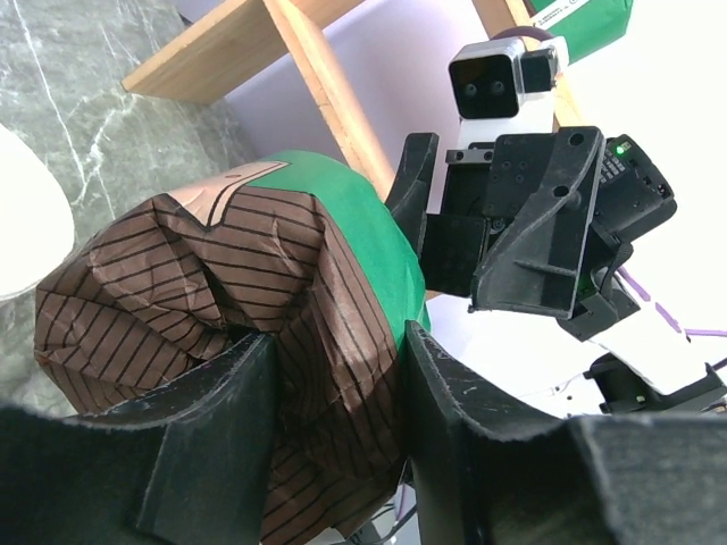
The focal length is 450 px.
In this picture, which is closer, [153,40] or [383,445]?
[383,445]

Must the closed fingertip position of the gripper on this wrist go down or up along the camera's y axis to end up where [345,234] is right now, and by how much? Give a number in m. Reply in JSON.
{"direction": "up", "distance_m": 0.029}

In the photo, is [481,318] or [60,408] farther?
[481,318]

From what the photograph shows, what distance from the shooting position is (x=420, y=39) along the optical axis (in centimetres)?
73.3

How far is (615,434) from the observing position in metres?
0.032

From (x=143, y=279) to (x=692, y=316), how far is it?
937mm

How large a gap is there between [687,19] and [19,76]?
878mm

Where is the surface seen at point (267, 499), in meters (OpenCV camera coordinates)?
(-0.023, 0.055, 0.109)

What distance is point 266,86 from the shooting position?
0.784 meters

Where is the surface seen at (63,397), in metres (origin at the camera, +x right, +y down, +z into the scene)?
(-0.213, 0.087, 0.313)

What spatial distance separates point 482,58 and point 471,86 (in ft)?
0.062

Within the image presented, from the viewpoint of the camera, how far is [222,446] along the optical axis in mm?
70

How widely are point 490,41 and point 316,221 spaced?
0.737 ft

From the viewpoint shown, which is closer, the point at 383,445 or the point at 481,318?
the point at 383,445

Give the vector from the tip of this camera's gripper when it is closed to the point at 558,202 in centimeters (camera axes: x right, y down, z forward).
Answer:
(10.1, -5.3, 6.5)

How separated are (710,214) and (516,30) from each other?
0.672 m

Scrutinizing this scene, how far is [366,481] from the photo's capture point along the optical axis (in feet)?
0.385

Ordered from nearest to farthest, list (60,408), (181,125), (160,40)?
(60,408) < (181,125) < (160,40)

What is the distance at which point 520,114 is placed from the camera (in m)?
0.276

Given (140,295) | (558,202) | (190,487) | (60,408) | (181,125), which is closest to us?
(190,487)

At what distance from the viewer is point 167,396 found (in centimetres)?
8.1

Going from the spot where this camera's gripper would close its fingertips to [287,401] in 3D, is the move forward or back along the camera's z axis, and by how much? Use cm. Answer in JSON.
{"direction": "back", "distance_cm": 2.9}

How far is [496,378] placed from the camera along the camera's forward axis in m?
0.880

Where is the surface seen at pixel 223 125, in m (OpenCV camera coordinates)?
(-0.228, -0.246, 0.726)

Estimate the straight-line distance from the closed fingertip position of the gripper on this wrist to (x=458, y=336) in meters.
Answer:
0.755

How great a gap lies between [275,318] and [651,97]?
82.5 cm

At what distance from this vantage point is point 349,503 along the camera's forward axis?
0.119 metres
